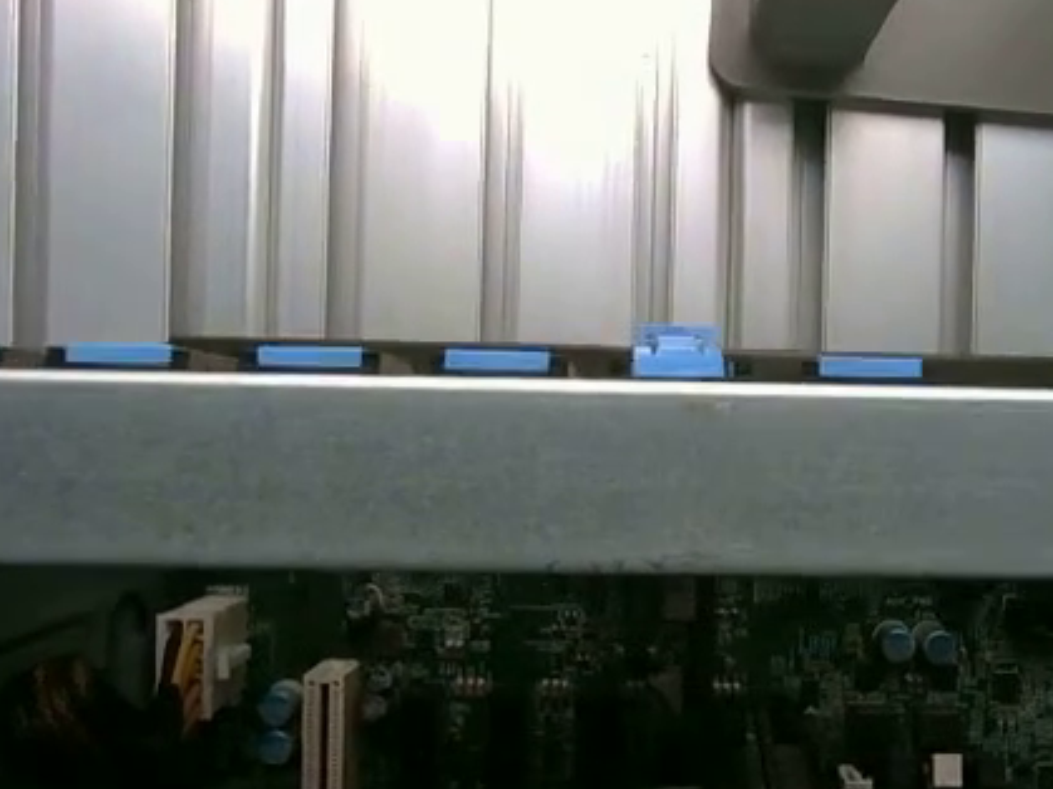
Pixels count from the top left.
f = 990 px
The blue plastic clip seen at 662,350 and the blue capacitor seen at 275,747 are 6.5 inches apart.
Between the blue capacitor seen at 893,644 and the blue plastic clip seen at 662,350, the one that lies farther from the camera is the blue capacitor.
